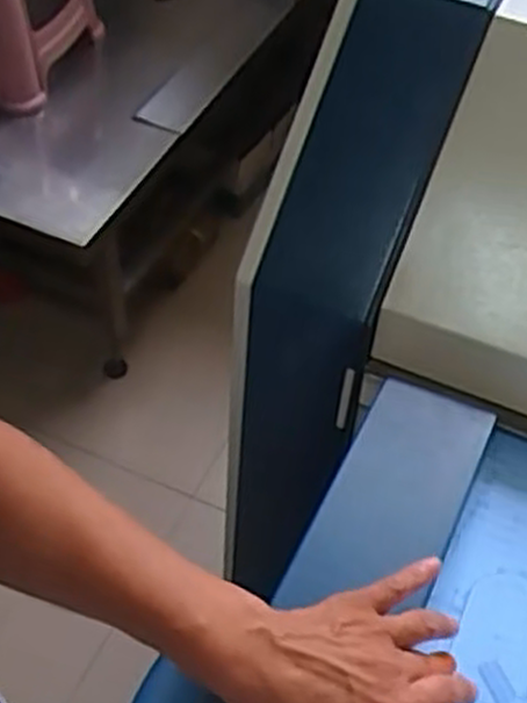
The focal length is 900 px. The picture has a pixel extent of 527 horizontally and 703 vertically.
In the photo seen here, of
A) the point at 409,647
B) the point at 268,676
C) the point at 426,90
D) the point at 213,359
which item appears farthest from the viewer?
the point at 213,359

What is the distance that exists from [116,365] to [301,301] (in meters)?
1.27

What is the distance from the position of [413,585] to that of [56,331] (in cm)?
151.5

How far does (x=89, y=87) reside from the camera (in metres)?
1.85

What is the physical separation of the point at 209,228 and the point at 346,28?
135.6 cm

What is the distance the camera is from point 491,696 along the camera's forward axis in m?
0.59

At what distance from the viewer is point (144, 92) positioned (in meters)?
1.85

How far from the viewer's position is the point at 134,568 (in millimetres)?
500

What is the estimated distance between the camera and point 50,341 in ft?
6.42

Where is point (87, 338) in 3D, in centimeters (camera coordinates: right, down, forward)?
(-38.6, -2.7, 197.2)

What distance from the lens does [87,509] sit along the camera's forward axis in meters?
0.51

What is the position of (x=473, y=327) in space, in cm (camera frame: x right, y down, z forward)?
(16.5, -1.9, 71.1)

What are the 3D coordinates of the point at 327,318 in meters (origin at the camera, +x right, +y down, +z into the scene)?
(0.054, -0.027, 0.752)

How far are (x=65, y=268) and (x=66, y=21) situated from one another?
0.58 m

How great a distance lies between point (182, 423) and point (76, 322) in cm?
32.3

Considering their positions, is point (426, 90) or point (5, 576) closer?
point (5, 576)

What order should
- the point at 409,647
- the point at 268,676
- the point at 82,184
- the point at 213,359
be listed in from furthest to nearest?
the point at 213,359
the point at 82,184
the point at 409,647
the point at 268,676

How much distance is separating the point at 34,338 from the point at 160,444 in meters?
0.36

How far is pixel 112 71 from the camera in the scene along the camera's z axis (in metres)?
1.96

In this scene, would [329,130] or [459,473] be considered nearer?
[459,473]

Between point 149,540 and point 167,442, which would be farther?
point 167,442

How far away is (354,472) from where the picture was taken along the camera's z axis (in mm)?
667

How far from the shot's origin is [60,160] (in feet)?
5.81
